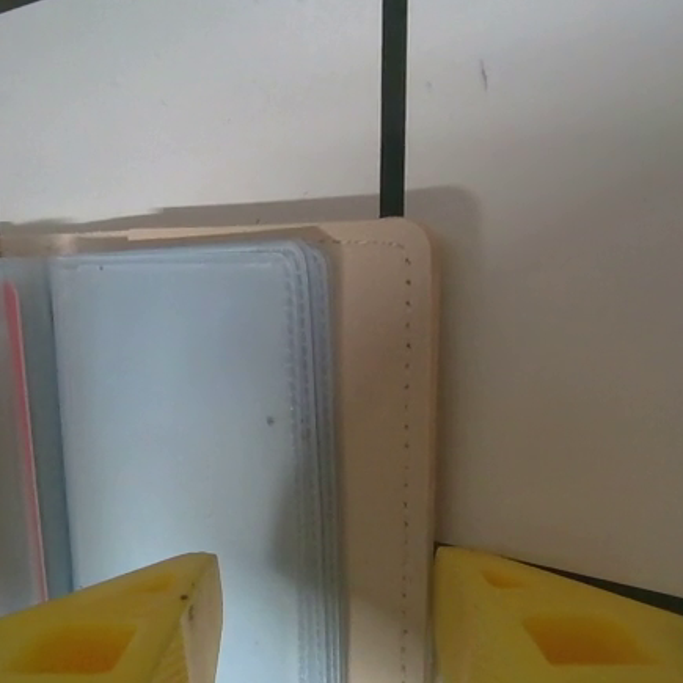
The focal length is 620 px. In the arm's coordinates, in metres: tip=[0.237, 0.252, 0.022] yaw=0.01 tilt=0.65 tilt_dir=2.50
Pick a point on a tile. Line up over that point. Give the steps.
Tile: pixel (151, 88)
Spot straight below the gripper: (342, 570)
Error right in the image ≈ -0.039 m
Error up in the image ≈ 0.081 m
Image right, in the arm's axes = (cos(yaw), sin(yaw)) = (cos(0.01), sin(0.01)) = (1.000, 0.010)
Image up, in the arm's axes = (-sin(yaw), cos(yaw)) = (-0.010, 1.000)
Move = error right · image right + error up · image up = -0.039 · (1.000, 0.010) + 0.081 · (-0.010, 1.000) = (-0.040, 0.081) m
Goal = tip + move = (0.237, 0.252) + (-0.040, 0.081) = (0.197, 0.333) m
Length of the move = √((-0.040)² + 0.081²) = 0.090 m
Already lined up (within 0.02 m)? 0.090 ≥ 0.02, so no
